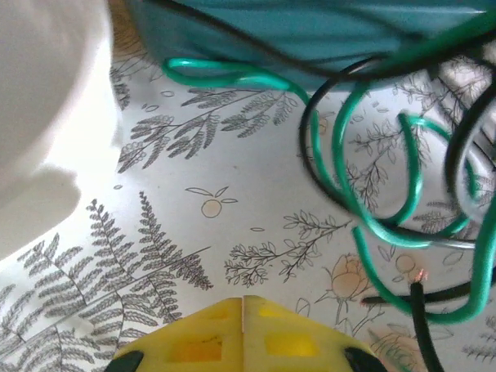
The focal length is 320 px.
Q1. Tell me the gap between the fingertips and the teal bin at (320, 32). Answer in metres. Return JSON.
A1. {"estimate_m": 0.090}

